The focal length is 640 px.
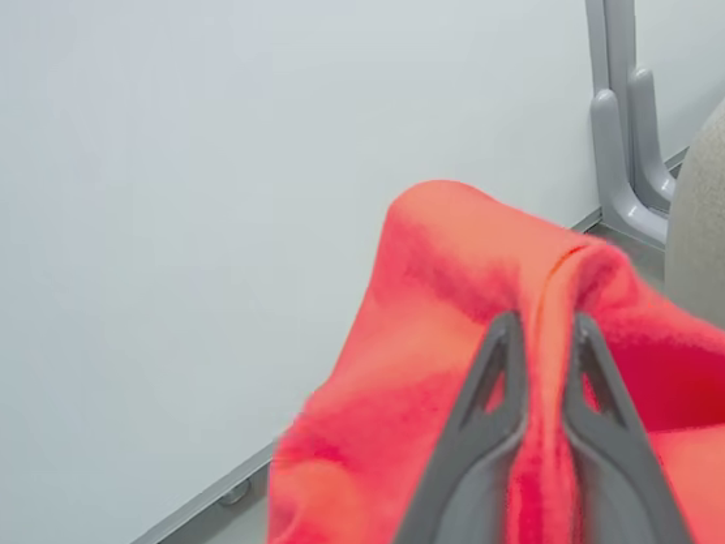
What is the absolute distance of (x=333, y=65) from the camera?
0.55 metres

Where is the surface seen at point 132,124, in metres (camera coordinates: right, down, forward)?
(-0.154, -0.103, 0.492)

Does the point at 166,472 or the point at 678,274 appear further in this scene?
the point at 166,472

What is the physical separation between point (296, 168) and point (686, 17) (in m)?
0.55

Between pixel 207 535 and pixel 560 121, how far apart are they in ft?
1.94

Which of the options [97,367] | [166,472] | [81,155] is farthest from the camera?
[166,472]

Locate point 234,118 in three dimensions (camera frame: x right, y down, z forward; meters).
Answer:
(-0.093, -0.118, 0.525)

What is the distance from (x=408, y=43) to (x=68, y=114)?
0.881 feet

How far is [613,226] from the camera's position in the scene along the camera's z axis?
788mm

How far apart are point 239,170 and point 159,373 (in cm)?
18.5

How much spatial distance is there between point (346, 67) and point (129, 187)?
0.19 meters

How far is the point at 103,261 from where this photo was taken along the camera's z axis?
52.1 centimetres

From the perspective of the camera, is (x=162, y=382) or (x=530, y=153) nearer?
(x=162, y=382)

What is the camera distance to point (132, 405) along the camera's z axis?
1.903 feet

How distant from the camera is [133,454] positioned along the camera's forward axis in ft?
1.97

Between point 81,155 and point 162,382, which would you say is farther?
point 162,382

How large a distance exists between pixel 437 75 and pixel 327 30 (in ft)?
0.38

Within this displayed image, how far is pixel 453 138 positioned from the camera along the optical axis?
63.5 cm

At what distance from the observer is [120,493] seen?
0.61 meters

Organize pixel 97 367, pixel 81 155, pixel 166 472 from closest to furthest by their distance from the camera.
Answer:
pixel 81 155 < pixel 97 367 < pixel 166 472

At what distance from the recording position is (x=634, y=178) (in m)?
0.80

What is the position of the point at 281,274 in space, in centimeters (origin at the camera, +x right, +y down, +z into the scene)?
(-6.8, 0.2, 60.2)

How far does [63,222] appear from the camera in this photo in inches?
19.57
